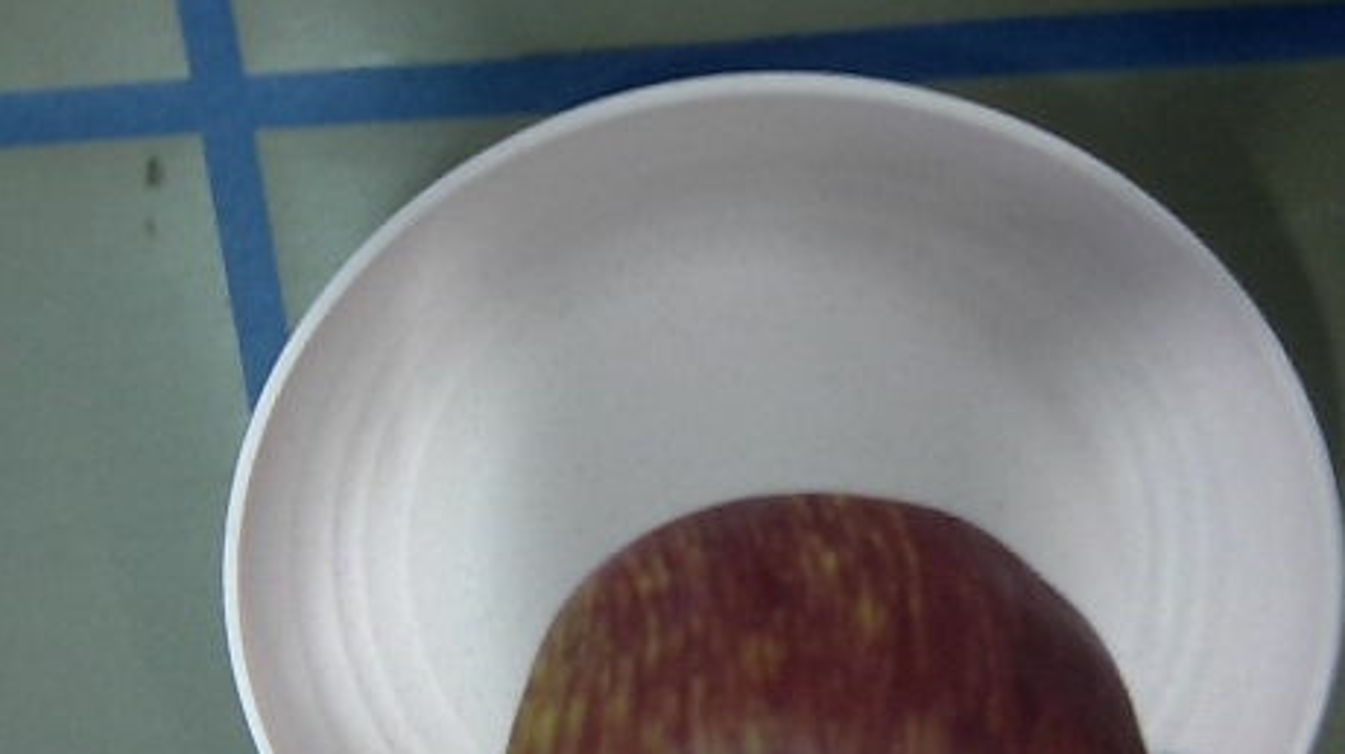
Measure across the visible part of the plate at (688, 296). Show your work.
Real size ≈ 18.9 cm
Edges: (230, 525), (1316, 425)
Size in the image = √((1316 - 230)² + (525 - 425)²) = 1091 px
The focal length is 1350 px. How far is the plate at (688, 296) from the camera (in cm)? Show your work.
Depth = focal length × real size / size in the image = 1350 × 18.9 / 1091 = 23.4 cm
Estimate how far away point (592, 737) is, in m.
0.125
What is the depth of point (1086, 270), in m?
0.234
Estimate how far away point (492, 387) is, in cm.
25.5
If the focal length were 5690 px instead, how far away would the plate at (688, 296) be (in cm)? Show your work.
Depth = focal length × real size / size in the image = 5690 × 18.9 / 1091 = 98.6 cm
